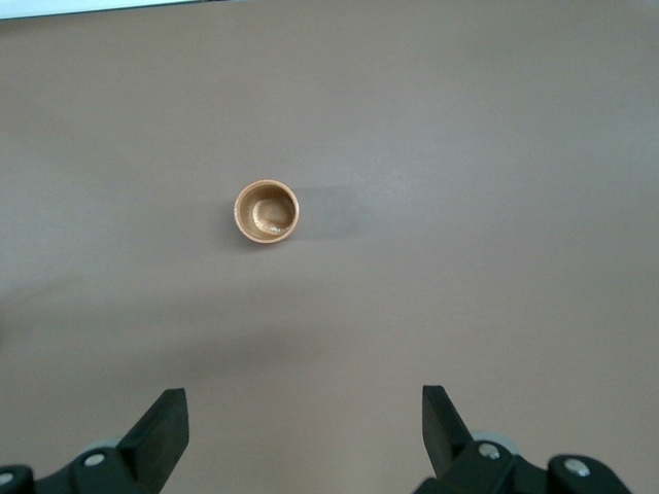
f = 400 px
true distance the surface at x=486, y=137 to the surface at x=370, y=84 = 20.3 centimeters.
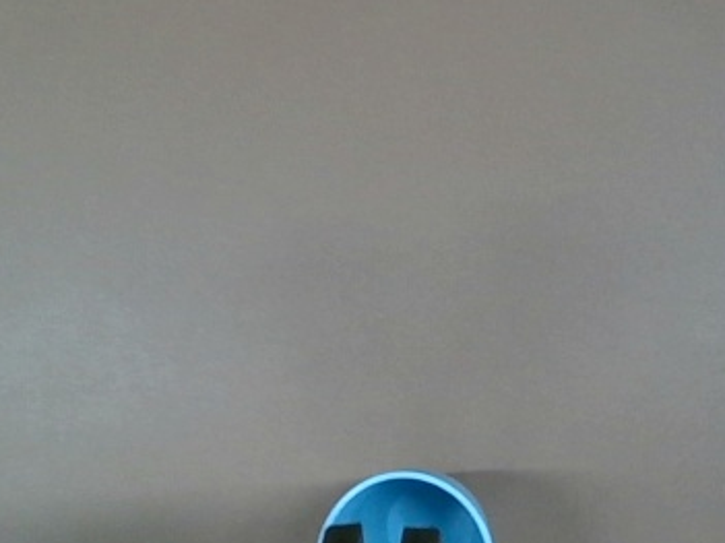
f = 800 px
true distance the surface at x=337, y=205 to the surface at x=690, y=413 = 23.7 centimeters.
